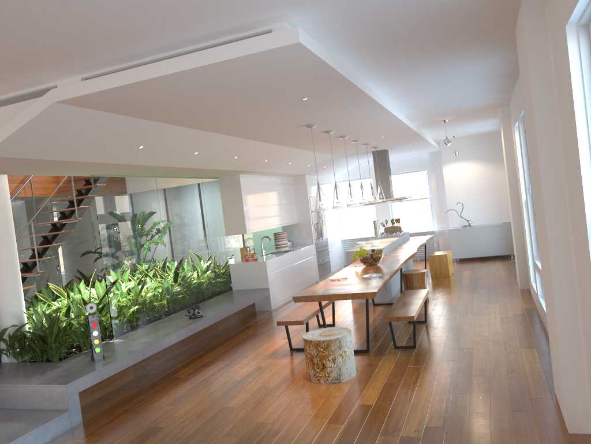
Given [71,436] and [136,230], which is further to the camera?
[136,230]

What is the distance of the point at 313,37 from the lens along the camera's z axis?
3.37m

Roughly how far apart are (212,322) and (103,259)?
63.2 inches

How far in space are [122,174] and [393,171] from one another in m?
7.81

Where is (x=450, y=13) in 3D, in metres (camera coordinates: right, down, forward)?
(0.98, -1.32, 3.24)

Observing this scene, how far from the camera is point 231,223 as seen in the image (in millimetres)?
8504

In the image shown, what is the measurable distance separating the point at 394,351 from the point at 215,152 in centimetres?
313

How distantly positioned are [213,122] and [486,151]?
8094 mm

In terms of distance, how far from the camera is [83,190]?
811 cm

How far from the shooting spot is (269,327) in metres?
7.15

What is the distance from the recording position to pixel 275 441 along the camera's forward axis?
359 cm

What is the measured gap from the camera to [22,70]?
131 inches

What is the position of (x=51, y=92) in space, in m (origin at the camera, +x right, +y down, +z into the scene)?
(-1.67, -0.89, 3.50)

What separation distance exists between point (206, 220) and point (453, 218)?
6.15 metres

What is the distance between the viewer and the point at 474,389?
4072mm

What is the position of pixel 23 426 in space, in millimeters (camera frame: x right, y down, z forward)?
(-2162, 1621, 4067)

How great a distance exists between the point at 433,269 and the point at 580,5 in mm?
7606

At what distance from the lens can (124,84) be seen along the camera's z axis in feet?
10.8

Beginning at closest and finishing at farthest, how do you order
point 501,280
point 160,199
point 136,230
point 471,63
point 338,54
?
point 338,54, point 471,63, point 136,230, point 160,199, point 501,280

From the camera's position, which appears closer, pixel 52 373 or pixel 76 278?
pixel 52 373

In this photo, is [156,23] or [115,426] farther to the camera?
[115,426]

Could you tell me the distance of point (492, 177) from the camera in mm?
11300

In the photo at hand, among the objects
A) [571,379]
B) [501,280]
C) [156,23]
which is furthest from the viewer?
[501,280]
